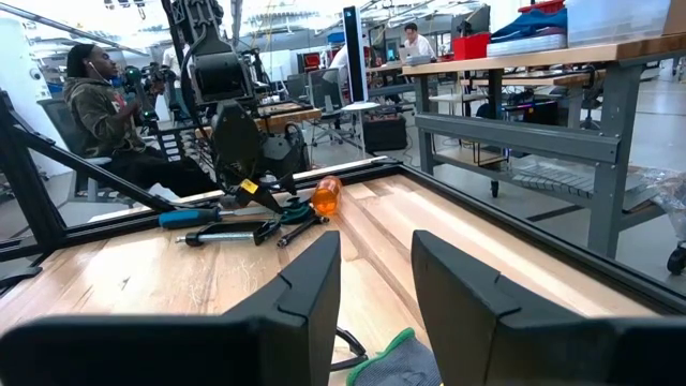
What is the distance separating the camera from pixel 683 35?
1076 millimetres

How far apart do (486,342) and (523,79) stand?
357.2 cm

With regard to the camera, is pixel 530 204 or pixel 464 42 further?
pixel 530 204

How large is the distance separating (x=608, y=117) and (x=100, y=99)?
285.4 cm

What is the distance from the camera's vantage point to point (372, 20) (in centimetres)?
544.7

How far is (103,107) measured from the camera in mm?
2389

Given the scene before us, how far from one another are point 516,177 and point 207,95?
148.7 centimetres

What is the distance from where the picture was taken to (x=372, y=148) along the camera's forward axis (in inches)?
174.94

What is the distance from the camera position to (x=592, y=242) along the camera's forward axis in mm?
1284

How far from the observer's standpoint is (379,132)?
4374 millimetres

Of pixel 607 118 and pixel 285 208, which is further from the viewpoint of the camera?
pixel 607 118

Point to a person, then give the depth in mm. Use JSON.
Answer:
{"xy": [102, 107], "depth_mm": 2385}

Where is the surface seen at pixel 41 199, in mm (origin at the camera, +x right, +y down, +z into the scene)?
(-561, 17, 643)

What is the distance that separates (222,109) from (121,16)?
591.3cm

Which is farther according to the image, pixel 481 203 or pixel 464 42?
pixel 464 42

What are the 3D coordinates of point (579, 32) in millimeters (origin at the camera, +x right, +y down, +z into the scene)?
(800, -530, 1153)

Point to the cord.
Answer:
(349, 345)

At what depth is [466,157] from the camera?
2099 mm

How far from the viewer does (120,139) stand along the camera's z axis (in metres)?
2.48
